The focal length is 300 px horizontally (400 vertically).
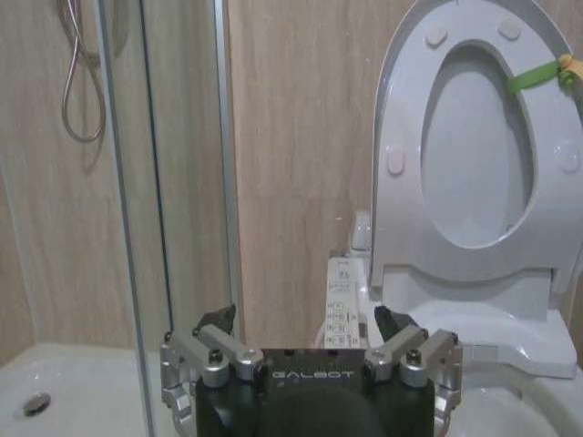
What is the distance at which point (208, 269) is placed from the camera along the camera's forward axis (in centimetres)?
90.8

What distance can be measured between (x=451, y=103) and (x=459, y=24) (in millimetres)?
116

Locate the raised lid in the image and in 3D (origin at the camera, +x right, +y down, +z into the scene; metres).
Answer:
(478,154), at (0.394, -0.105, 0.622)

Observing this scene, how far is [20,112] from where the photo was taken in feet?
3.486

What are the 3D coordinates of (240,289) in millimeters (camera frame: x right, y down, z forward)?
(-190, 188, 1070)

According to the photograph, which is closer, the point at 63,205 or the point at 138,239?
the point at 138,239

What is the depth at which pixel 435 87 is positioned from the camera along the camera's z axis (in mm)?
616

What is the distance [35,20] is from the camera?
3.311 feet

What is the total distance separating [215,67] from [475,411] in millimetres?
978

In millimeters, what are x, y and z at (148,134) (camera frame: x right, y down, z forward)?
(-306, -137, 628)

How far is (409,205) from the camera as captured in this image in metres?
0.590

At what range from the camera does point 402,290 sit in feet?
2.142

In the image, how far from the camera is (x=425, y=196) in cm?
63.9

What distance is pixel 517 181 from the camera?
58.9cm

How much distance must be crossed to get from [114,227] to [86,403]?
0.440 m

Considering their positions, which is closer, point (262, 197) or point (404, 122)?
point (404, 122)

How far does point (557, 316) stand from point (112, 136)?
3.082 ft

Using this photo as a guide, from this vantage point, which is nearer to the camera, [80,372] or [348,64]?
[348,64]
